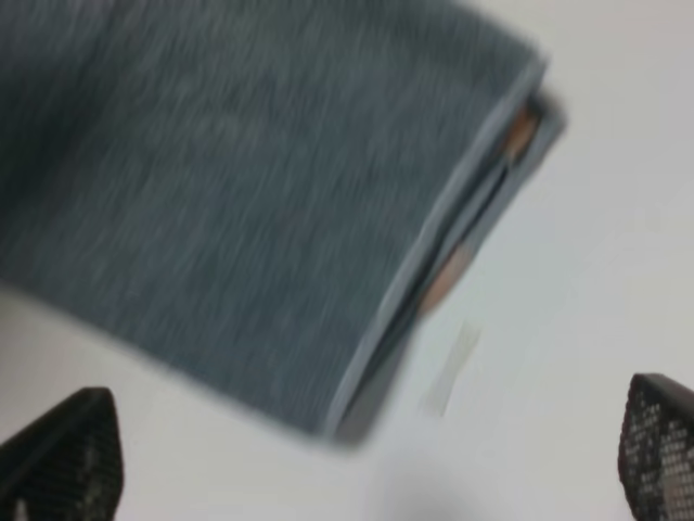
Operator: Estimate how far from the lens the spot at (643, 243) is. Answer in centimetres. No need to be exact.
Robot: 26 centimetres
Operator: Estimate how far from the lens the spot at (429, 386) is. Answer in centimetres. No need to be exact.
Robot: 26 centimetres
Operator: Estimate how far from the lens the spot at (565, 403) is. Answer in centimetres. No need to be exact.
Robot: 26 centimetres
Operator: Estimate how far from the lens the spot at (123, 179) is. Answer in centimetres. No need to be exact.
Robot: 25 centimetres
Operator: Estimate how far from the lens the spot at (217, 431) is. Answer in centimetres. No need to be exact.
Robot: 26 centimetres
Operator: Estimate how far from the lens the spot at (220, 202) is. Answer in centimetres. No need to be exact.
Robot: 25 centimetres
